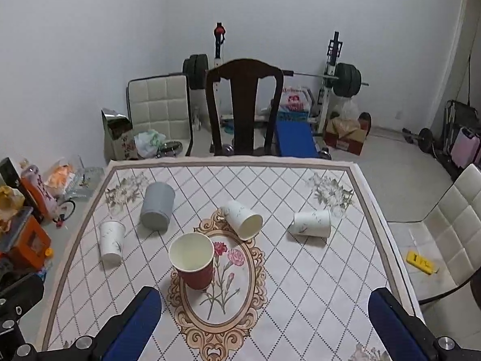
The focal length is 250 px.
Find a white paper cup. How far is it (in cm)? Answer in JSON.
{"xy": [246, 222], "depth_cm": 58.1}
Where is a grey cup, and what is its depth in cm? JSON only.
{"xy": [159, 195], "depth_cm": 59.6}
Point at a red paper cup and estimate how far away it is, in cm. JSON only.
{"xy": [192, 250], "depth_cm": 46.3}
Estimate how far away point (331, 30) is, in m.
1.792
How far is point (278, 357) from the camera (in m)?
0.429
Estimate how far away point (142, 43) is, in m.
1.281
